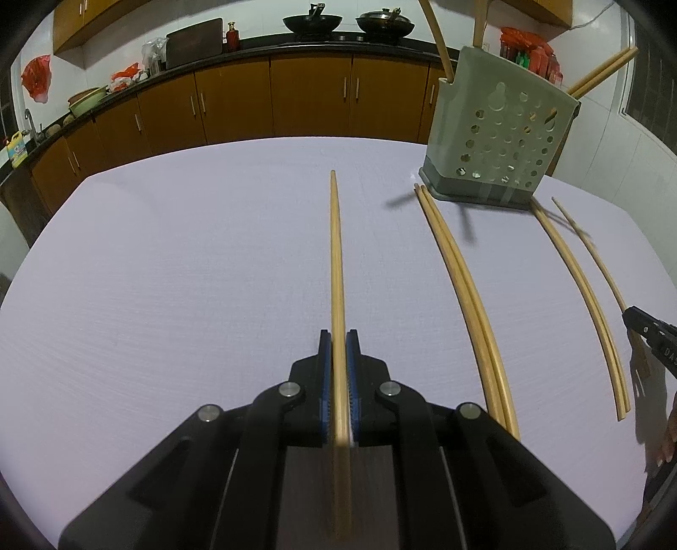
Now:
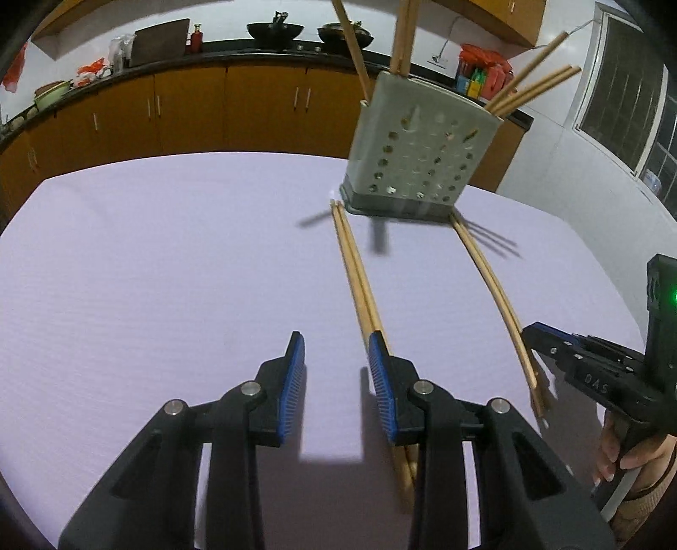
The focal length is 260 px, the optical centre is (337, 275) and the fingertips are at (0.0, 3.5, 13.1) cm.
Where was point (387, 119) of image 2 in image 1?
[474, 96]
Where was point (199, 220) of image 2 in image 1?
[264, 207]
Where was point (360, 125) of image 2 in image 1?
[440, 106]
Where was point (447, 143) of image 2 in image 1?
[530, 124]
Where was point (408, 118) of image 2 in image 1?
[494, 96]
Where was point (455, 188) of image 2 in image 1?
[537, 174]
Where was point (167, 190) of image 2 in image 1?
[222, 178]
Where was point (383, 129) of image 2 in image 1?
[470, 107]
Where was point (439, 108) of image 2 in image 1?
[523, 86]
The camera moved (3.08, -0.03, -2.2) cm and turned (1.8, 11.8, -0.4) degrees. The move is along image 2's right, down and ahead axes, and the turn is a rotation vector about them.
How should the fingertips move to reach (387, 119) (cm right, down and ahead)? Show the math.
In image 1: (474, 96)
Lens distortion: too large to triangulate
Estimated depth ≈ 18.4 cm
Right of the camera ≈ 4.1 cm
Down from the camera ≈ -12.8 cm
Offset = (right, down, depth) − fingertips = (4.1, -12.8, 18.4) − (0.0, 3.5, 13.1) = (4.1, -16.3, 5.3) cm
Would the fingertips close on that exact spot? no
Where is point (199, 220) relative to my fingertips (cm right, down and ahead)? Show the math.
In image 1: (264, 207)
Lens distortion: too large to triangulate
Estimated depth ≈ 21.1 cm
Right of the camera ≈ -12.7 cm
Down from the camera ≈ -5.1 cm
Offset = (right, down, depth) − fingertips = (-12.7, -5.1, 21.1) − (0.0, 3.5, 13.1) = (-12.7, -8.6, 8.0) cm
Would the fingertips close on that exact spot? no
